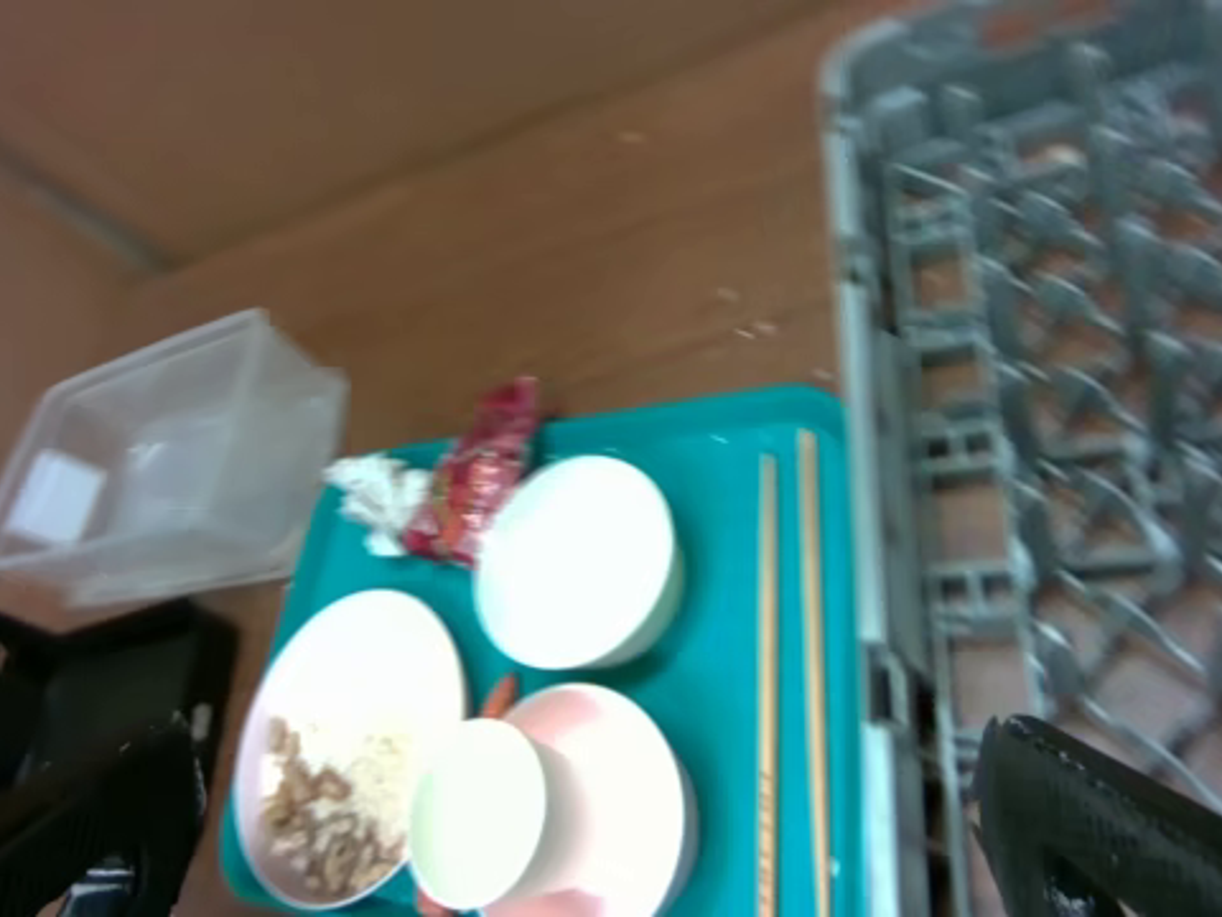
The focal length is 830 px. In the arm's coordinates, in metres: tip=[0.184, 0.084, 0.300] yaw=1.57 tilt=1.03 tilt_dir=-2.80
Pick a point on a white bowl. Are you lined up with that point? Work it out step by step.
White bowl: pixel (581, 571)
Spot straight below the gripper: (937, 867)
Offset right in the picture ≈ -0.169 m
Offset up in the picture ≈ 0.156 m
Picture right, in the arm's axes = (cos(yaw), sin(yaw)) = (cos(1.57), sin(1.57)) = (0.001, 1.000)
Picture up, in the arm's axes = (-sin(yaw), cos(yaw)) = (-1.000, 0.001)
Move = offset right * picture right + offset up * picture up = -0.169 * (0.001, 1.000) + 0.156 * (-1.000, 0.001) = (-0.156, -0.169) m
Goal = tip + move = (0.184, 0.084) + (-0.156, -0.169) = (0.028, -0.085) m
Distance to move = sqrt((-0.156)^2 + (-0.169)^2) = 0.230 m
Lined up (within 0.02 m)? 0.230 >= 0.02, so no
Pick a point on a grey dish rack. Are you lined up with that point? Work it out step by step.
Grey dish rack: pixel (1118, 187)
Spot straight below the gripper: (937, 867)
Offset right in the picture ≈ 0.138 m
Offset up in the picture ≈ 0.307 m
Picture right, in the arm's axes = (cos(yaw), sin(yaw)) = (cos(1.57), sin(1.57)) = (0.001, 1.000)
Picture up, in the arm's axes = (-sin(yaw), cos(yaw)) = (-1.000, 0.001)
Move = offset right * picture right + offset up * picture up = 0.138 * (0.001, 1.000) + 0.307 * (-1.000, 0.001) = (-0.307, 0.138) m
Goal = tip + move = (0.184, 0.084) + (-0.307, 0.138) = (-0.123, 0.222) m
Distance to move = sqrt((-0.307)^2 + 0.138^2) = 0.337 m
Lined up (within 0.02 m)? 0.337 >= 0.02, so no
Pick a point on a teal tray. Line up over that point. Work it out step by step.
Teal tray: pixel (701, 441)
Spot straight below the gripper: (937, 867)
Offset right in the picture ≈ -0.101 m
Offset up in the picture ≈ 0.232 m
Picture right, in the arm's axes = (cos(yaw), sin(yaw)) = (cos(1.57), sin(1.57)) = (0.001, 1.000)
Picture up, in the arm's axes = (-sin(yaw), cos(yaw)) = (-1.000, 0.001)
Move = offset right * picture right + offset up * picture up = -0.101 * (0.001, 1.000) + 0.232 * (-1.000, 0.001) = (-0.232, -0.101) m
Goal = tip + move = (0.184, 0.084) + (-0.232, -0.101) = (-0.048, -0.017) m
Distance to move = sqrt((-0.232)^2 + (-0.101)^2) = 0.253 m
Lined up to begin with (within 0.02 m)? 0.253 >= 0.02, so no
